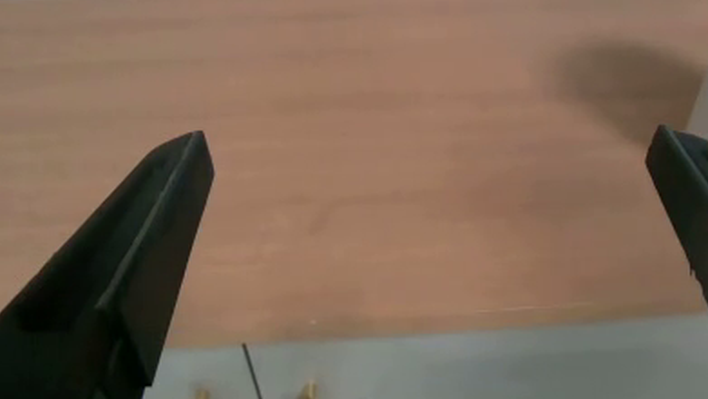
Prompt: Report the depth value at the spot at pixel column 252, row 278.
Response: 39.7 cm

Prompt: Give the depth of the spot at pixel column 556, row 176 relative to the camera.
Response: 45.7 cm

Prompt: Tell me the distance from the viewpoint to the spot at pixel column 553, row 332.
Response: 36.8 cm

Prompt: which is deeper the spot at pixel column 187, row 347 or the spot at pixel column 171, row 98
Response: The spot at pixel column 171, row 98

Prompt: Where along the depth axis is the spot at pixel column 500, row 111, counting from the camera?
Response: 53.7 cm

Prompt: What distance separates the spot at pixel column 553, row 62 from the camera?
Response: 60.5 cm

